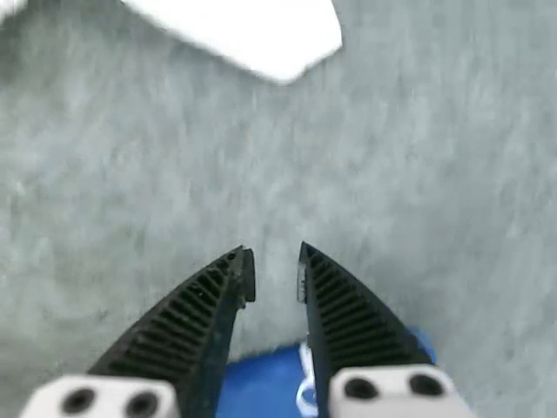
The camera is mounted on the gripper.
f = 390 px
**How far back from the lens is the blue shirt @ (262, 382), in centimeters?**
20.8 centimeters

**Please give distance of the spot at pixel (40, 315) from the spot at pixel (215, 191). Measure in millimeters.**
122 millimeters

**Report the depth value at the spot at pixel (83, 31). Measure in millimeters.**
149 millimeters

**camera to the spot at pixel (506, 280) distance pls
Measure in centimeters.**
21.3 centimeters

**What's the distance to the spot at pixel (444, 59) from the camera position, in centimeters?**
15.9 centimeters

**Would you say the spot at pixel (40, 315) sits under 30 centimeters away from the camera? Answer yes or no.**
Yes

